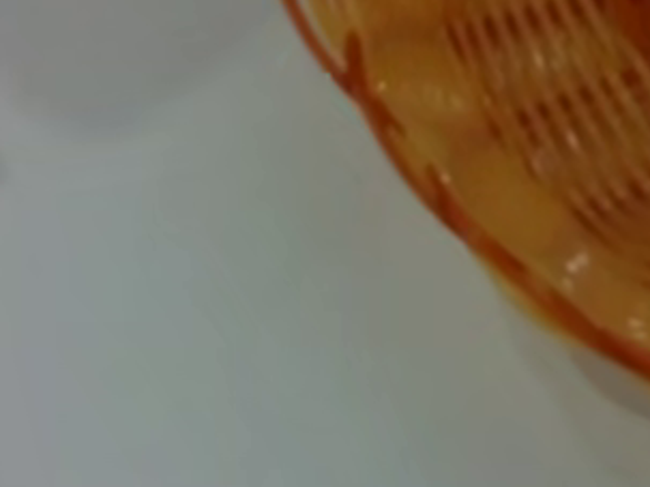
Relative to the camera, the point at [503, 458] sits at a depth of 265 mm.
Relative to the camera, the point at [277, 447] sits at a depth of 278 mm.
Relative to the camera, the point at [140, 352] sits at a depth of 295 mm.
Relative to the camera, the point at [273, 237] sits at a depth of 299 mm.
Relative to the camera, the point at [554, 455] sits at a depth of 262 mm.
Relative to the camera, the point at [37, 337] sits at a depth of 303 mm.
